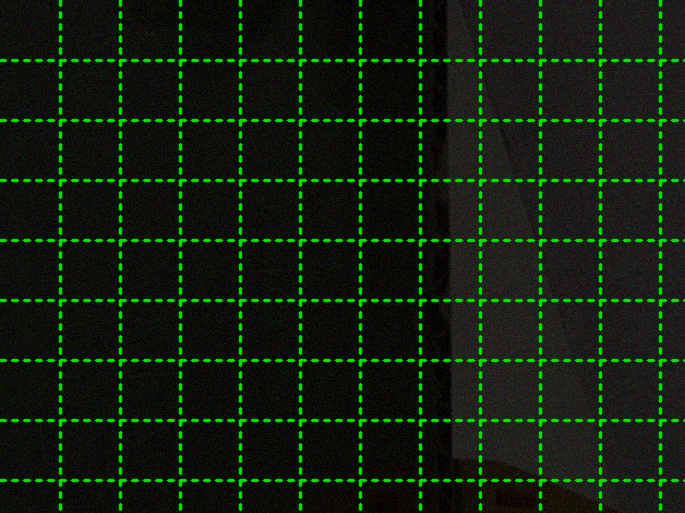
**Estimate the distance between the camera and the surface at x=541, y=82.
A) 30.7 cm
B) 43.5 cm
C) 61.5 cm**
B) 43.5 cm

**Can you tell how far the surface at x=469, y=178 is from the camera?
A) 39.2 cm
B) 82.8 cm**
A) 39.2 cm

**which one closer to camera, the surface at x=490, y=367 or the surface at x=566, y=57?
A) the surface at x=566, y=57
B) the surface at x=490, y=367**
B) the surface at x=490, y=367

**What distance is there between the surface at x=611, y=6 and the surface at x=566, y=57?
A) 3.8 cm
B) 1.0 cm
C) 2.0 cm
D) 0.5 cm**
A) 3.8 cm

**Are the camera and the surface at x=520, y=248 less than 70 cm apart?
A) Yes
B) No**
A) Yes

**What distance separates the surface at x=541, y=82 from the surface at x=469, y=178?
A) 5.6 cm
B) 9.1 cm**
B) 9.1 cm

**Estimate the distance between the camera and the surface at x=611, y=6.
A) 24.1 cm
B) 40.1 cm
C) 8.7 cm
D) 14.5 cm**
B) 40.1 cm

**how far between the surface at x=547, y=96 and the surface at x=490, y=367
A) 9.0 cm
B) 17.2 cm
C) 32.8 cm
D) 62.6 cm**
B) 17.2 cm

